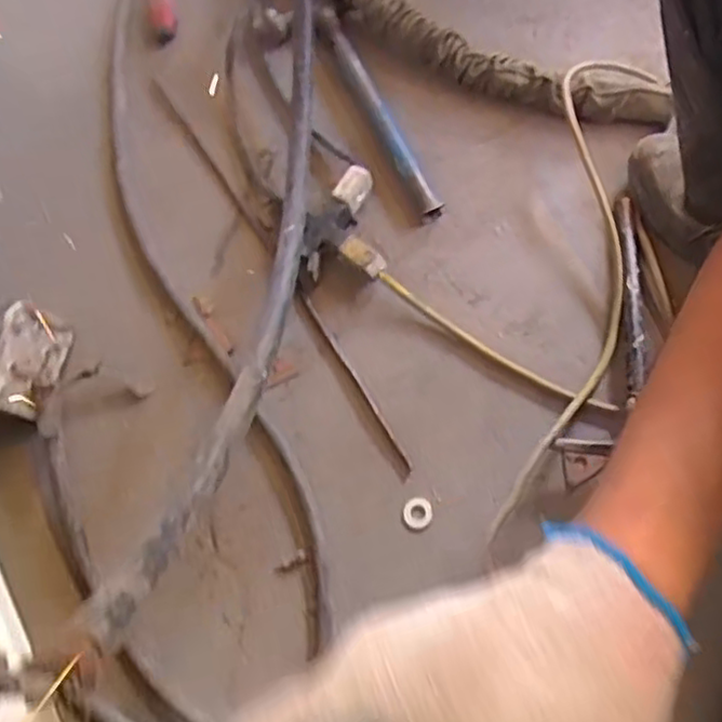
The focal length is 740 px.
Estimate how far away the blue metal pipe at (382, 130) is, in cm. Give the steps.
Opposite edges: (323, 15), (437, 217)
Physical size ≈ 23.6 cm
Size in the image = √((437 − 323)² + (217 − 15)²) = 232 px
Distance = focal length × physical size ÷ size in the image = 740 × 23.6 ÷ 232 = 75.3 cm
